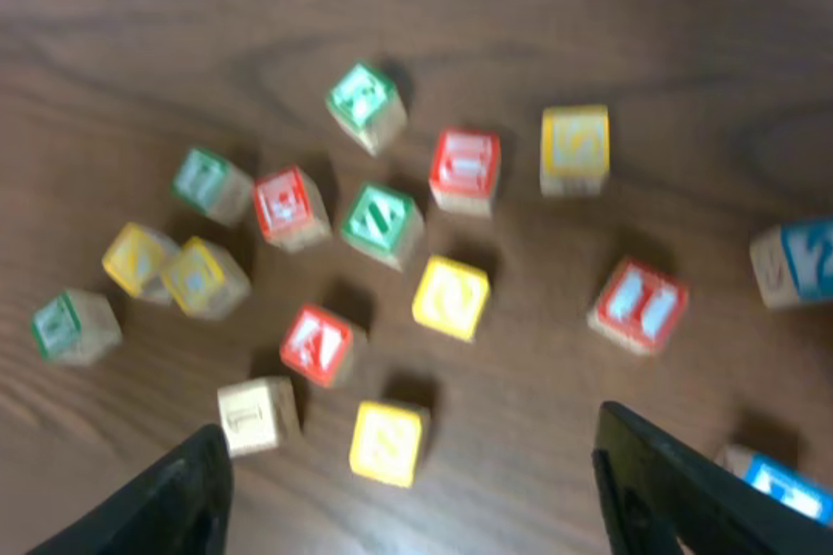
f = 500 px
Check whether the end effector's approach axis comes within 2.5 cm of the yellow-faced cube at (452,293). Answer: No.
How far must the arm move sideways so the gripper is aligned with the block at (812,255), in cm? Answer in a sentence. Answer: My estimate is 17.1 cm to the right.
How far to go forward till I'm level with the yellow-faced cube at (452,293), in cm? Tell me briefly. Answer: 13.9 cm ahead.
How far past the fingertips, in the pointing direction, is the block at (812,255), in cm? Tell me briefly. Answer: Close to 11.9 cm.
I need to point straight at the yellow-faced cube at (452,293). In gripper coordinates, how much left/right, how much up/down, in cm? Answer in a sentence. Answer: It's 2.5 cm to the right and 3.5 cm down.
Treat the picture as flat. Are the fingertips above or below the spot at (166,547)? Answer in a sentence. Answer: In the picture, the fingertips are above the spot at (166,547).
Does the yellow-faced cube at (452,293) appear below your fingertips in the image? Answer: No.
